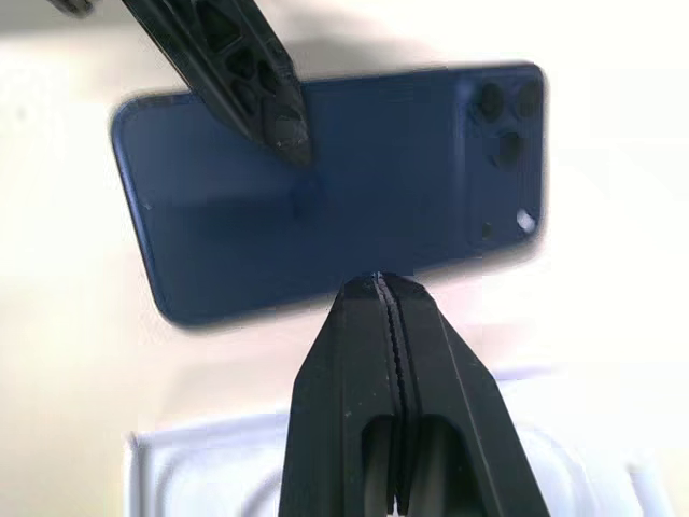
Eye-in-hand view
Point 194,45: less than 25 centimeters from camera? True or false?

true

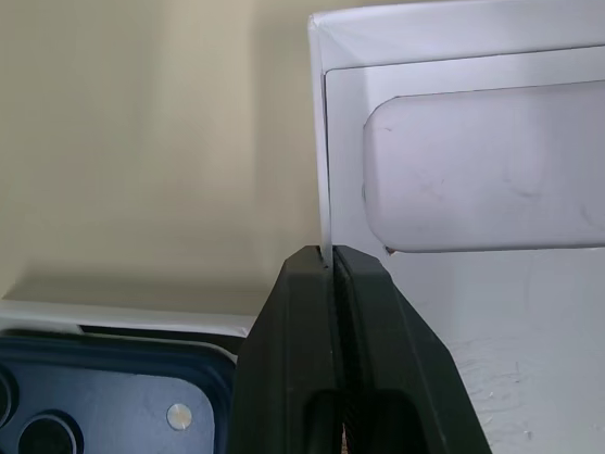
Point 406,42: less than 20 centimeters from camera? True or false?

true

